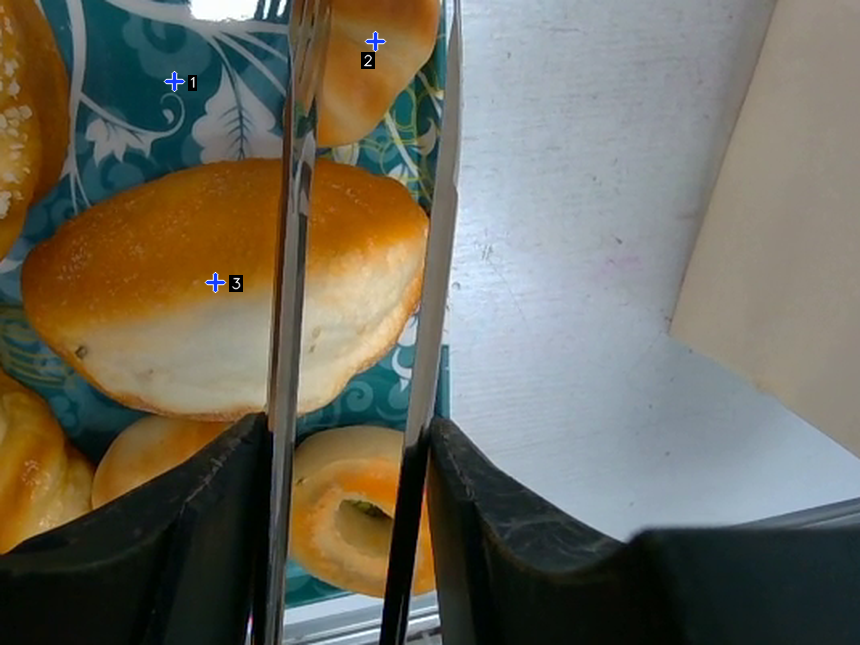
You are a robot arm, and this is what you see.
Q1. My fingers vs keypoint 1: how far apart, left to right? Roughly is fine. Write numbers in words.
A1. sixty-six millimetres left

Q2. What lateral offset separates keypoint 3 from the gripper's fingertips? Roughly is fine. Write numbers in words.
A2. forty-three millimetres left

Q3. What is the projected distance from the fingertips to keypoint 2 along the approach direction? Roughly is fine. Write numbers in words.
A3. one hundred twenty-six millimetres

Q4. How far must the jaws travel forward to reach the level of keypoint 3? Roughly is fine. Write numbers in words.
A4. sixty millimetres

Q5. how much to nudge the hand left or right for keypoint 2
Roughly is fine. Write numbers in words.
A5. six millimetres right

